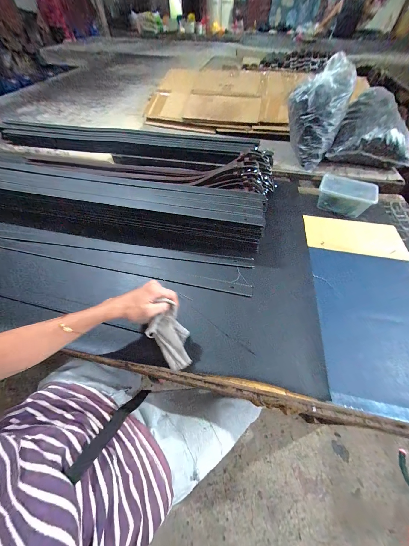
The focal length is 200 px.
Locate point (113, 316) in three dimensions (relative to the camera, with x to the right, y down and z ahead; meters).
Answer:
(-0.166, 0.081, 0.365)

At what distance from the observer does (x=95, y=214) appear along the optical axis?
62.0 cm

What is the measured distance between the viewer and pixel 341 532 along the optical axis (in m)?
0.79

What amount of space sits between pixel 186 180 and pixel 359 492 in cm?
149.8

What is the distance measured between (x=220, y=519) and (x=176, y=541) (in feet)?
0.58

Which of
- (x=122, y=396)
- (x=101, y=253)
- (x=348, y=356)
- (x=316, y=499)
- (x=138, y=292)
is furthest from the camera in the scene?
(x=316, y=499)

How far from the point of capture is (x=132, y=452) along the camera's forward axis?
1.167 feet

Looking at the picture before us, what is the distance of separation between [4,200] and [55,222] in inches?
6.91

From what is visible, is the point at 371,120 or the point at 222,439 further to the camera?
the point at 371,120

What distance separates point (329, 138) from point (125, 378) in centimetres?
108.9

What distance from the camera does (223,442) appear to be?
18.06 inches

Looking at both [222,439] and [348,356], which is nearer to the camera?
[348,356]

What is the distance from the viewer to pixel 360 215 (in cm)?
72.1

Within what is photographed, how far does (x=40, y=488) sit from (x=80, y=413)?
12.1 cm

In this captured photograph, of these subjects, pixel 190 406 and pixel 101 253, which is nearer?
pixel 190 406

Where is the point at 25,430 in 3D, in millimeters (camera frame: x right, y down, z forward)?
(-299, 263, 332)

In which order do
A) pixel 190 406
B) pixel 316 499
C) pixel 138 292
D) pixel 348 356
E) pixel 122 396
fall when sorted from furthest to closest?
pixel 316 499 > pixel 190 406 > pixel 122 396 > pixel 348 356 > pixel 138 292

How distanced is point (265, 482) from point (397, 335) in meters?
0.88

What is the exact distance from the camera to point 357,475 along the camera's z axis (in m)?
0.85

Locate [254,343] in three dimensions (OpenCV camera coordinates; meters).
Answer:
(0.108, 0.151, 0.427)

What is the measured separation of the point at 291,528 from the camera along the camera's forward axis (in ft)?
2.52

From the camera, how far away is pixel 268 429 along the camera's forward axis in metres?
0.94

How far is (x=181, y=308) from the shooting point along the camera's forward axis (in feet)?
1.54
